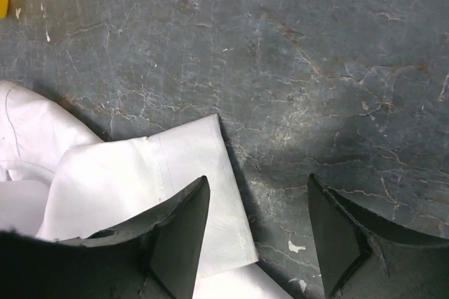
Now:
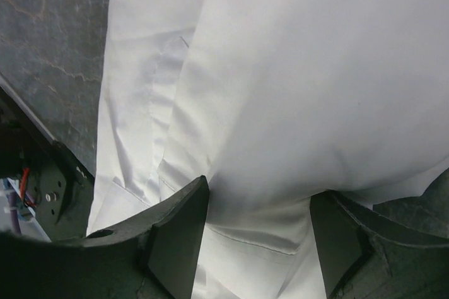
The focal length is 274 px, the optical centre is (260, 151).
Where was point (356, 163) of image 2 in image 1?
out of view
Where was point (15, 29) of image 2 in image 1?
out of view
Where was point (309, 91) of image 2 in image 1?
out of view
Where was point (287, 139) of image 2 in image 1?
out of view
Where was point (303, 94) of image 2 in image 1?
out of view
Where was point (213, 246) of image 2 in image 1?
out of view
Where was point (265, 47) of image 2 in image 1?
out of view
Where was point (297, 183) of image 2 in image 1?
out of view
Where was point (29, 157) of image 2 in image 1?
out of view
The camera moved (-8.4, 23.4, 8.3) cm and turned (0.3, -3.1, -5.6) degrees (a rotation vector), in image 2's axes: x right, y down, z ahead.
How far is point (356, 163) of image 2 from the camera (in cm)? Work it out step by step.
Match in image 1: out of view, so can't triangulate
Depth by eye ≈ 12.5 cm
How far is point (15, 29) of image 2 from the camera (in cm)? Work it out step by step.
Match in image 1: out of view, so can't triangulate
Depth by eye ≈ 30.8 cm
